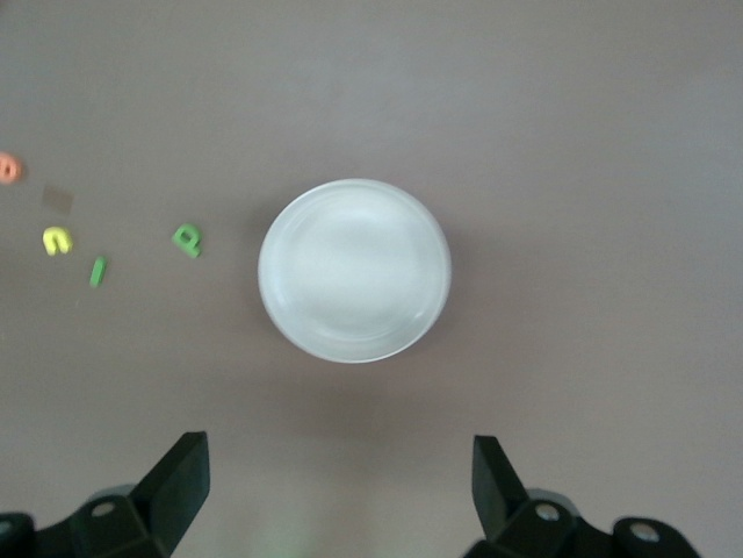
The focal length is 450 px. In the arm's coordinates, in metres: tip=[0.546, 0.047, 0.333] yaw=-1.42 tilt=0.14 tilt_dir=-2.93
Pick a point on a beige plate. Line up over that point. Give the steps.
Beige plate: pixel (354, 269)
Going straight down, the gripper lands at: (358, 256)
Error right in the image ≈ -0.004 m
Error up in the image ≈ -0.015 m
Image right, in the arm's axes = (cos(yaw), sin(yaw)) = (cos(-1.42), sin(-1.42)) = (0.150, -0.989)
Image up, in the arm's axes = (-sin(yaw), cos(yaw)) = (0.989, 0.150)
Move = error right × image right + error up × image up = -0.004 × (0.150, -0.989) + (-0.015) × (0.989, 0.150) = (-0.015, 0.002) m
Goal = tip + move = (0.546, 0.047) + (-0.015, 0.002) = (0.531, 0.049) m
Length of the move = √((-0.015)² + 0.002²) = 0.015 m
Already lined up (within 0.02 m)? 0.015 < 0.02, so yes
